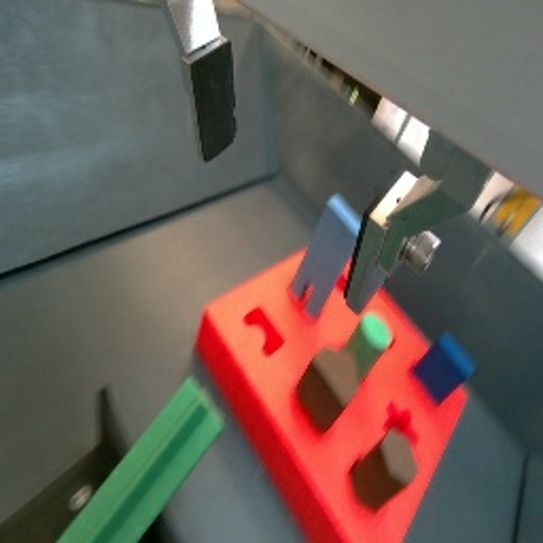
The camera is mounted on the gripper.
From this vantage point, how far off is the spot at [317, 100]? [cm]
Estimated at 55.4 cm.
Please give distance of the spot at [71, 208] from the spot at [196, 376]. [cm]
Best guess: 19.8 cm.
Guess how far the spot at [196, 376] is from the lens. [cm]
34.4 cm or so.
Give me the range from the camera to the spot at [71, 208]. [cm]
It's 36.5 cm away.
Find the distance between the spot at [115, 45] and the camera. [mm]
The spot at [115, 45] sits about 406 mm away.
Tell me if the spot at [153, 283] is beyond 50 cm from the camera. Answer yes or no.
No
